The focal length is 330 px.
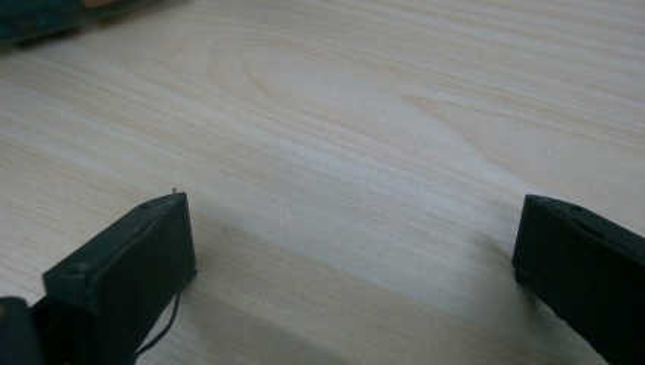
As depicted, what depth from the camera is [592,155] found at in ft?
0.369

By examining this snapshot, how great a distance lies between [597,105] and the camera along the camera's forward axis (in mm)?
123

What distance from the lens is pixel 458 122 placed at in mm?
120

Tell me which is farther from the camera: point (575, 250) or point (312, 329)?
point (312, 329)

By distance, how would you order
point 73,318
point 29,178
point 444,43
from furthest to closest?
point 444,43 → point 29,178 → point 73,318

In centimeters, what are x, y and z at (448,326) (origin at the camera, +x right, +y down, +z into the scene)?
(3.4, 3.9, 8.9)

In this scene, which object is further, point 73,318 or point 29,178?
point 29,178

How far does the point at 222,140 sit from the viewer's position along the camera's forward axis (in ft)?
0.383

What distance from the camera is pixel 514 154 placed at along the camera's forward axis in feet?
0.372

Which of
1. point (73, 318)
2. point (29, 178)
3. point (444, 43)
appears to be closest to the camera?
point (73, 318)

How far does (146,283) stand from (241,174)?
52mm

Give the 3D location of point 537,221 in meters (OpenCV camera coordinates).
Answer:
(0.050, 0.009, 0.076)

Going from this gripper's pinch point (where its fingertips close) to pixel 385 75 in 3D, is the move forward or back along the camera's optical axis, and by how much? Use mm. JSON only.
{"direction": "forward", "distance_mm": 18}

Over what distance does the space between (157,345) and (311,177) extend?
65 millimetres

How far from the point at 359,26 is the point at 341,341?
0.125 meters

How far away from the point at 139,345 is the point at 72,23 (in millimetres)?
141

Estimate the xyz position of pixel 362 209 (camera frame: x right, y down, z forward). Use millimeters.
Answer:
(13, 8, 105)

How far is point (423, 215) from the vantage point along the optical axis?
0.339 feet

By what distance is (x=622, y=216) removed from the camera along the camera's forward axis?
0.102m

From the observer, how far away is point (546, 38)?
140 millimetres

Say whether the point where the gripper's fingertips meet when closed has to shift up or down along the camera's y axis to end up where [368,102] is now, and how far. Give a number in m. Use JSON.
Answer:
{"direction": "up", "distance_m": 0.036}

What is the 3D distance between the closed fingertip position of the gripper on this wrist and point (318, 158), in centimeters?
1.8

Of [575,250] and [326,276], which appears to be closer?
[575,250]

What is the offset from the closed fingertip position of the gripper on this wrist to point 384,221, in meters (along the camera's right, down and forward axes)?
(0.010, 0.006, -0.010)

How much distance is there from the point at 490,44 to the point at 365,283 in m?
0.113

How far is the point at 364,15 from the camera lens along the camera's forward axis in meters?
0.147

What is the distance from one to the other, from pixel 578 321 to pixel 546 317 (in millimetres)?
25
